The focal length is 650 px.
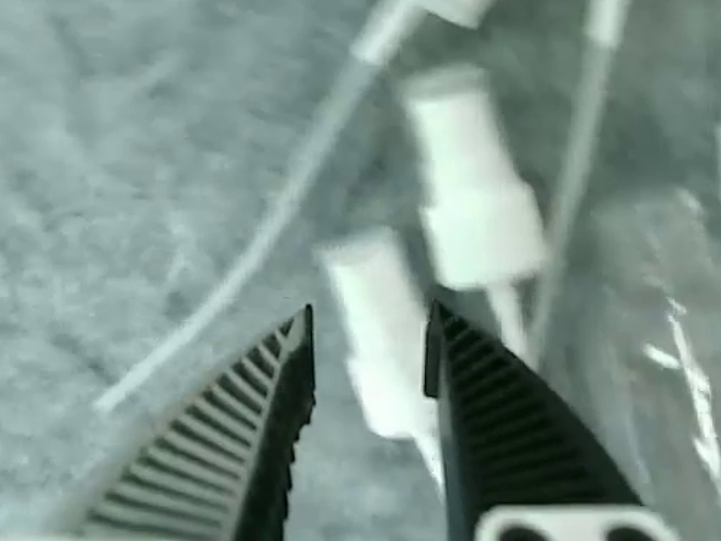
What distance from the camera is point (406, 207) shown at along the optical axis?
0.145 meters

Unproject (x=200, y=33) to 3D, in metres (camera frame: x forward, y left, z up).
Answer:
(0.142, 0.035, 0.051)

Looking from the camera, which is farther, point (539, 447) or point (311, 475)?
point (311, 475)

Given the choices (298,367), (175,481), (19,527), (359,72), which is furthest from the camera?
(19,527)

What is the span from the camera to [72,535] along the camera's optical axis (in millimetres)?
80

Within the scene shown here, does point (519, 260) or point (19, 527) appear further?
point (19, 527)

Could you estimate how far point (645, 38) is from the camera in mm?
136

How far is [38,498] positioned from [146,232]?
2.82 inches

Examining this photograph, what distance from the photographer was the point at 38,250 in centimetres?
15.2

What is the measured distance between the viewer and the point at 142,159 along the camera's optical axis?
147 mm

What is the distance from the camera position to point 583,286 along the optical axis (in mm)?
146

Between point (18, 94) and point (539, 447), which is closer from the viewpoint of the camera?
point (539, 447)

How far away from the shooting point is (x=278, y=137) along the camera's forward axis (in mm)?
145

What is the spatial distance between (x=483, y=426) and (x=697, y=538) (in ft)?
0.306

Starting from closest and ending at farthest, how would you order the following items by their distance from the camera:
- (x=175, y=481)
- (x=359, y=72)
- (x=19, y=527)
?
(x=175, y=481) → (x=359, y=72) → (x=19, y=527)

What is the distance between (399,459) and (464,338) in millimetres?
50

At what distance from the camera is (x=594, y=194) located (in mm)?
143

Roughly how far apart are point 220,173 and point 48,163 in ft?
0.127

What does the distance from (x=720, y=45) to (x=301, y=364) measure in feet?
0.360

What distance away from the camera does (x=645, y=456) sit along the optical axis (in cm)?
15.2

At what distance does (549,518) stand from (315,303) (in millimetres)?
83

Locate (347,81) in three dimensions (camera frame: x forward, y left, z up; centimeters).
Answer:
(14.2, 0.3, 4.1)

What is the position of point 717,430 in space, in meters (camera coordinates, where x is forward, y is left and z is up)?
(0.150, -0.083, -0.037)
